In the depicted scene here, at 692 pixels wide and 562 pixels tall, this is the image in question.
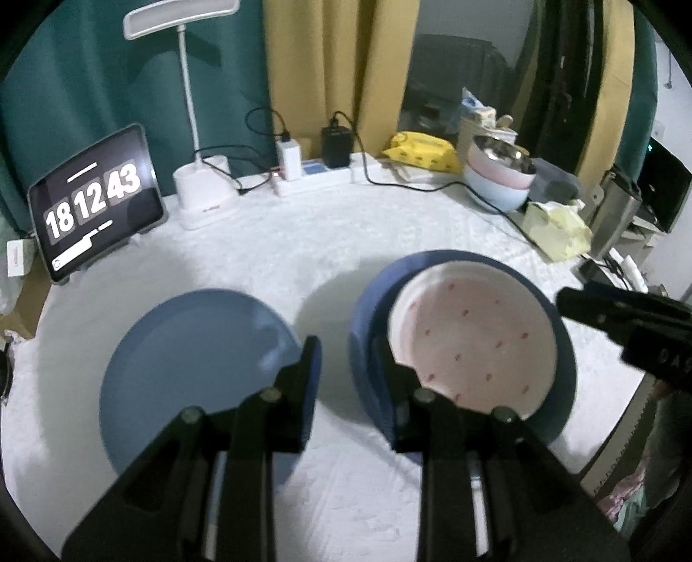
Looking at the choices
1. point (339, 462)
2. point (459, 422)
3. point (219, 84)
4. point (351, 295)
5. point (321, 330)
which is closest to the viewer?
point (459, 422)

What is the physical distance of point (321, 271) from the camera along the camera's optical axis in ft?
0.97

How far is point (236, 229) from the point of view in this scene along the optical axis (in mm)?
343

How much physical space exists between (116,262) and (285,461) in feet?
1.20

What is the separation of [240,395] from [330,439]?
7.9cm

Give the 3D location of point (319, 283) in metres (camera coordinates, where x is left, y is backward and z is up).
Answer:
(0.027, -0.283, -0.006)

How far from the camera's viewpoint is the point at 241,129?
0.39 metres

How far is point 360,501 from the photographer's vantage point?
142 mm

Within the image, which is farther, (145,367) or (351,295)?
(351,295)

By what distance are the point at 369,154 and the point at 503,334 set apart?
1.340 feet

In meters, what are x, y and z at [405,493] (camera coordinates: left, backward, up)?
(-0.045, -0.145, -0.159)

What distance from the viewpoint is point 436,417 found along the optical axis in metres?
0.07

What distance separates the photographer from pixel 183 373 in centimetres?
19.0

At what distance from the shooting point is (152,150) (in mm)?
315

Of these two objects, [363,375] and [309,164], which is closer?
[363,375]

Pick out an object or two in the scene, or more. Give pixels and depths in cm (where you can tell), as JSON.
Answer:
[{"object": "tablet clock", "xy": [95, 203]}, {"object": "desk lamp", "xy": [203, 195], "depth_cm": 35.4}, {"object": "dark blue plate", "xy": [368, 303], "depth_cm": 16.6}, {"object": "light blue plate", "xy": [195, 359], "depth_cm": 20.0}, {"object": "pale blue bowl", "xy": [498, 190], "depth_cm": 33.4}]

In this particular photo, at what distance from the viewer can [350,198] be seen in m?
0.40

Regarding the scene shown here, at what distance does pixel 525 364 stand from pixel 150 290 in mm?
384
